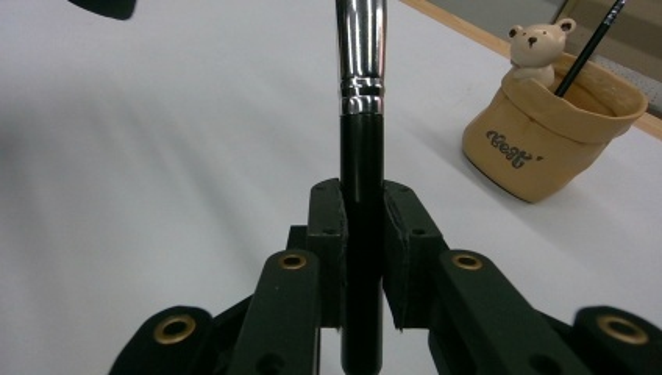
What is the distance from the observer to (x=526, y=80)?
20.5cm

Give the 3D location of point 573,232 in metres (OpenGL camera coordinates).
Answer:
(0.166, -0.030, -0.229)

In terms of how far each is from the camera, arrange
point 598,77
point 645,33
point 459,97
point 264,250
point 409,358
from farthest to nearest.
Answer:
point 645,33 → point 459,97 → point 598,77 → point 264,250 → point 409,358

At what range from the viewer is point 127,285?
0.172 metres

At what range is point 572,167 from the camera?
21.4cm

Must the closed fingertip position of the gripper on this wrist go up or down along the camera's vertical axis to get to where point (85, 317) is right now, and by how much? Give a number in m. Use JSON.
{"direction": "down", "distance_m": 0.055}

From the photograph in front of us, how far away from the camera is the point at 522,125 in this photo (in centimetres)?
21.4

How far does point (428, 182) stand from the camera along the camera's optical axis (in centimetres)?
24.5

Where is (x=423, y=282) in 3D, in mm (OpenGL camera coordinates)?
(19, -19, -69)

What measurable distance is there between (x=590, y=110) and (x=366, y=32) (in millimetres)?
232

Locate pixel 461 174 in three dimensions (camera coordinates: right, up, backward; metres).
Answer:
(0.099, 0.010, -0.255)

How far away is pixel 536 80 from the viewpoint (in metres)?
0.201

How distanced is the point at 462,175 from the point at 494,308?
21.7 centimetres

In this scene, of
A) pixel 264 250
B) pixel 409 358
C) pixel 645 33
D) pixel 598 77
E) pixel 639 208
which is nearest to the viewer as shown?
pixel 409 358

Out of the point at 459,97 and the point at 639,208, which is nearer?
the point at 639,208

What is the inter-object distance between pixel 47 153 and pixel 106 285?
0.378 ft

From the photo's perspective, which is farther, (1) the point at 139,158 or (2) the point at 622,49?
(2) the point at 622,49

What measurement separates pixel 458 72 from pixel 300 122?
0.633 feet

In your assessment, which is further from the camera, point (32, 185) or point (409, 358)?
point (32, 185)

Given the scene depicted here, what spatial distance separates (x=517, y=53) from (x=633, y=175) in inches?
6.68

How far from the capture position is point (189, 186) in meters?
0.218

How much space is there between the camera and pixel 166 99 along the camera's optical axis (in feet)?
0.903

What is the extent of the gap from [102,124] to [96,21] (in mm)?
178

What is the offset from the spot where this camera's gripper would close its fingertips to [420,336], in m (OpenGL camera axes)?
(0.037, -0.069, -0.059)

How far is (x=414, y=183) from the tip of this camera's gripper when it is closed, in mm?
141

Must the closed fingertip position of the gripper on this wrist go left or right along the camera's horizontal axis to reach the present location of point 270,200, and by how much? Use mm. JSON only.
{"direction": "left", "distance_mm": 47}

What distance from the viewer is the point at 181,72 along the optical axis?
0.996 ft
